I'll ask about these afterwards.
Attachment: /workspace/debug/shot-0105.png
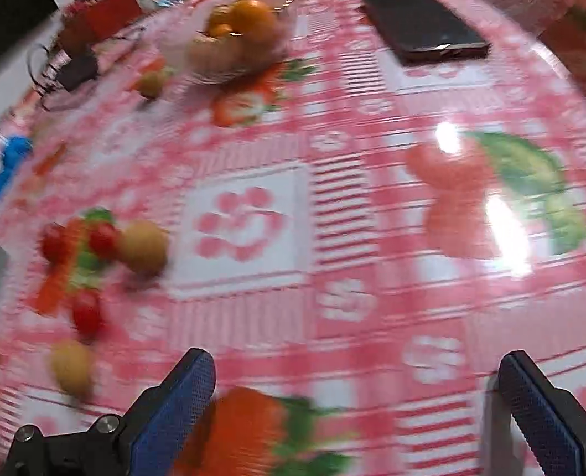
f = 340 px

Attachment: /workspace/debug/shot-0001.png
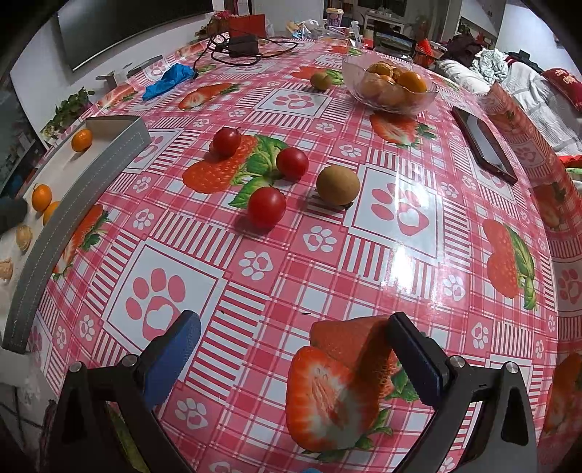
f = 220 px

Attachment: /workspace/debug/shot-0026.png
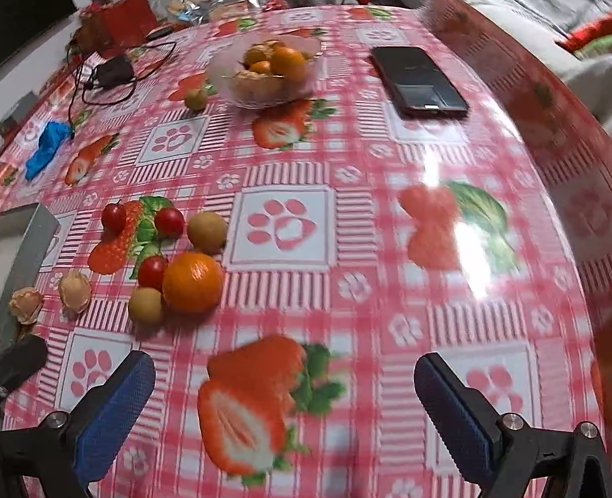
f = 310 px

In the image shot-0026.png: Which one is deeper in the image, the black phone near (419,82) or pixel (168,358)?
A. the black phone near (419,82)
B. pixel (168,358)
A
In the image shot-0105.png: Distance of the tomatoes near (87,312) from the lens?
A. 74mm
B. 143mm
B
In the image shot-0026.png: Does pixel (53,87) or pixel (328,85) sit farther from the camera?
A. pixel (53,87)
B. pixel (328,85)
A
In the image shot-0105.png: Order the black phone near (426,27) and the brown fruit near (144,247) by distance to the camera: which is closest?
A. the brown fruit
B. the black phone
A
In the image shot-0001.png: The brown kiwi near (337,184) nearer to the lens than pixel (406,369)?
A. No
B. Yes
A
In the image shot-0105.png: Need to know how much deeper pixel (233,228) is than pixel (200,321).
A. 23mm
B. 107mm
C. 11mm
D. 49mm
A
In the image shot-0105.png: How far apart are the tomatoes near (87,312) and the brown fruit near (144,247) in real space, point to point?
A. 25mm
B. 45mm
B
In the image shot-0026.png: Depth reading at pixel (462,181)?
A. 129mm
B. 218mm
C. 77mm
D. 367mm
B
